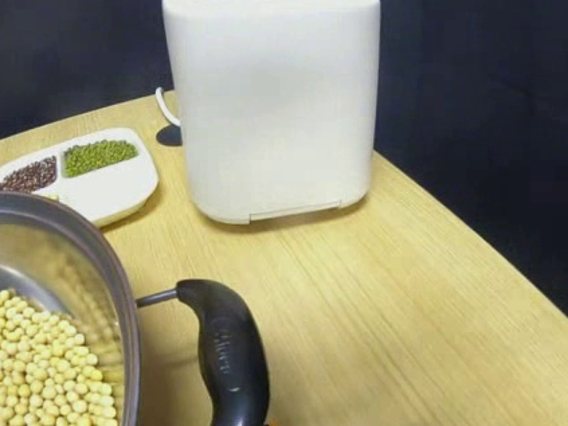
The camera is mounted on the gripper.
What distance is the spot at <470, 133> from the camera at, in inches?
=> About 26.5 in.
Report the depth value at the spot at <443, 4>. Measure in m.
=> Close to 0.599 m.
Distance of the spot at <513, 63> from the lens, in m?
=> About 0.558 m from the camera.
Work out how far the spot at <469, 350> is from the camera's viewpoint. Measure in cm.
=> Close to 19.4 cm.
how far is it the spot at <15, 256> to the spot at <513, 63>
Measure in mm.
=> I get 678 mm.
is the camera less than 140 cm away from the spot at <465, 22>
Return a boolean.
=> true
